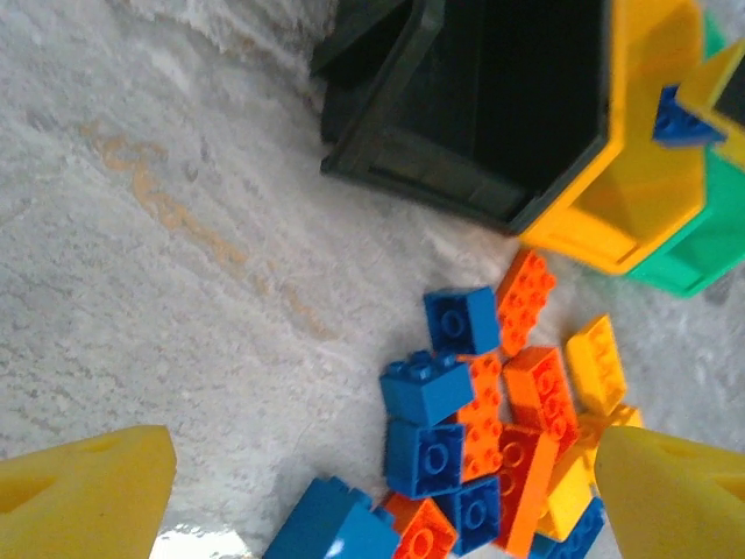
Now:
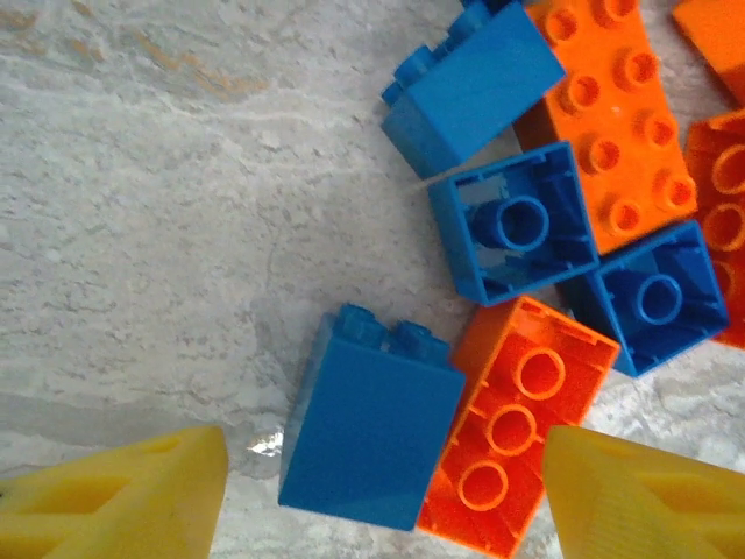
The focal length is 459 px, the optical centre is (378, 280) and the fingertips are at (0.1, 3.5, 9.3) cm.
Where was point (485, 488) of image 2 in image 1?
out of view
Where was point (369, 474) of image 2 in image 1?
out of view
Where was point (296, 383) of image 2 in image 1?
[283, 521]
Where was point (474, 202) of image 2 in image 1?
[421, 441]
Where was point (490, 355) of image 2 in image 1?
[406, 528]
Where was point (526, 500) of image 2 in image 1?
out of view
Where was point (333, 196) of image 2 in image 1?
[344, 408]
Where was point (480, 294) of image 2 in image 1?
[411, 492]
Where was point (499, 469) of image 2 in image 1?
out of view
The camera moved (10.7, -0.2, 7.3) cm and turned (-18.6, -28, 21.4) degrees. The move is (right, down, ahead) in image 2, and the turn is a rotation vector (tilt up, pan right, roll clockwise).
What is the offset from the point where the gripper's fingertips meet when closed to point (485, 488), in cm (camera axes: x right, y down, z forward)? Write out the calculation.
In image 1: out of view, so can't triangulate
Depth by eye ≈ 12.1 cm
Right of the camera = (x − centre x) × depth ÷ focal length = (485 − 378) × 12.1 ÷ 459 = 2.8 cm
Down from the camera = (y − centre y) × depth ÷ focal length = (488 − 280) × 12.1 ÷ 459 = 5.5 cm
From the fingertips = (right, down, depth) − fingertips = (2.8, 5.5, 12.1) − (0.1, 3.5, 9.3) = (2.7, 2.0, 2.8) cm
Between the fingers? no
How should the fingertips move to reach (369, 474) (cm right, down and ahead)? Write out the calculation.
In image 1: out of view, so can't triangulate
Depth by eye ≈ 10.0 cm
Right of the camera = (x − centre x) × depth ÷ focal length = (369 − 378) × 10.0 ÷ 459 = -0.2 cm
Down from the camera = (y − centre y) × depth ÷ focal length = (474 − 280) × 10.0 ÷ 459 = 4.2 cm
From the fingertips = (right, down, depth) − fingertips = (-0.2, 4.2, 10.0) − (0.1, 3.5, 9.3) = (-0.3, 0.7, 0.7) cm
Between the fingers? yes
